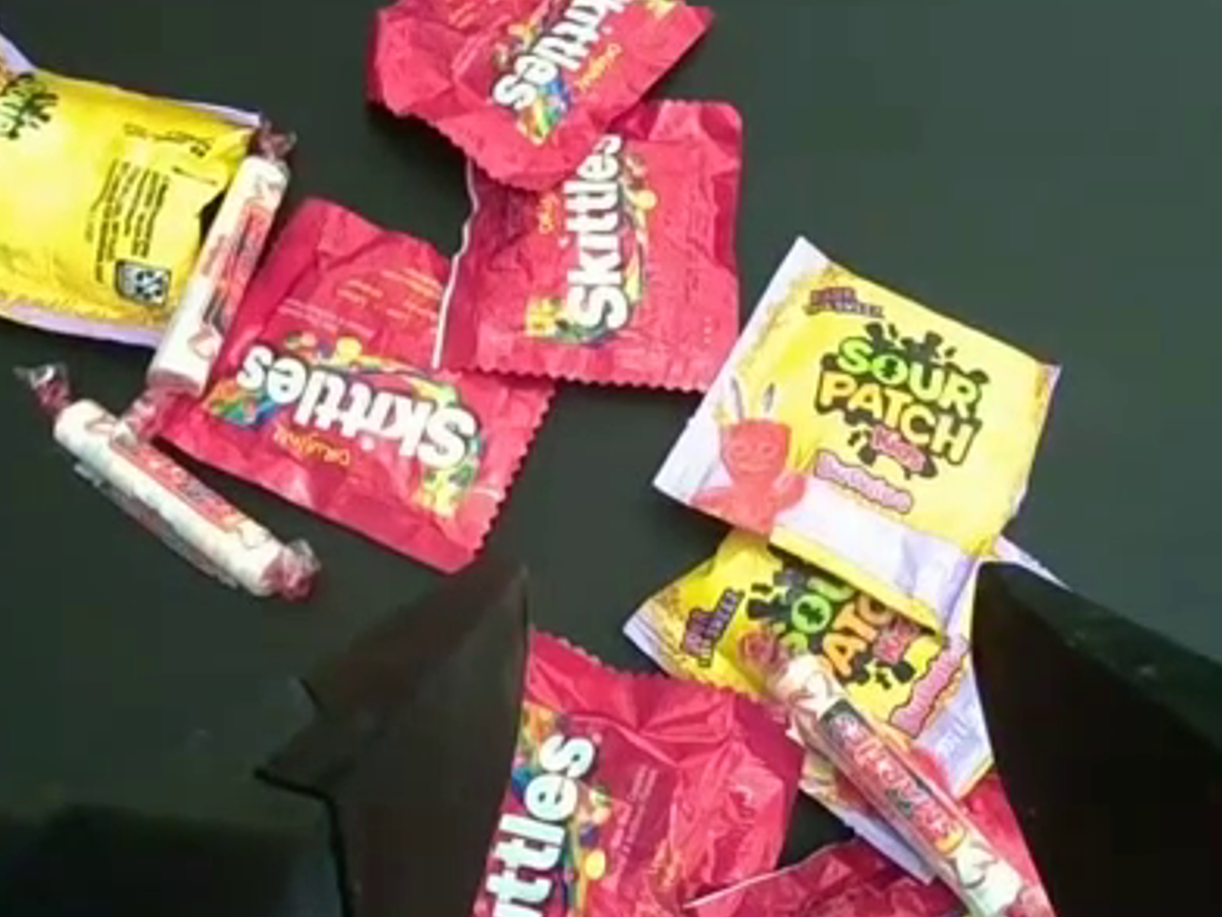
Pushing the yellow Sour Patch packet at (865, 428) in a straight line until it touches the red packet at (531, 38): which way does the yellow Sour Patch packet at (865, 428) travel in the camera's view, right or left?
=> left
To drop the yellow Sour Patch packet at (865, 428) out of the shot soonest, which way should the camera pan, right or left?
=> left
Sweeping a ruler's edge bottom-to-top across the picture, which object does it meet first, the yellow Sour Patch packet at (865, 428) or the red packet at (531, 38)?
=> the yellow Sour Patch packet
